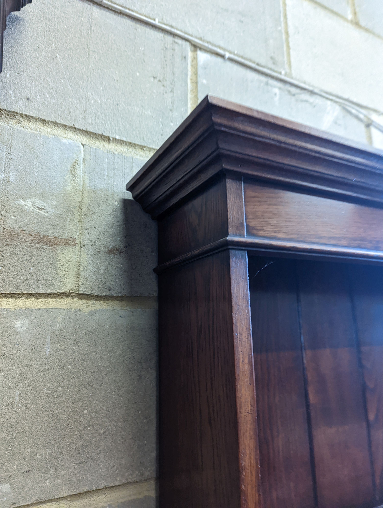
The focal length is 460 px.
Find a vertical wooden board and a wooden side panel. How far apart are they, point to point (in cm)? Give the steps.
Vertical wooden board: at (235, 208), depth ≈ 56.4 cm
Wooden side panel: at (195, 223), depth ≈ 62.5 cm
Offset in the image plane ≈ 5.1 cm
Depth offset = 62.5 − 56.4 = 6.1 cm
Straight-line distance = √(offset in the image plane² + depth offset²) = √(5.1² + 6.1²) = 8.0 cm
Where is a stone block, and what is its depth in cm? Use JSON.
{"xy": [274, 97], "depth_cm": 93.3}
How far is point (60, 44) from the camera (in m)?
0.721
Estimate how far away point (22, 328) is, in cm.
62.4
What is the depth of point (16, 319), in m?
0.623
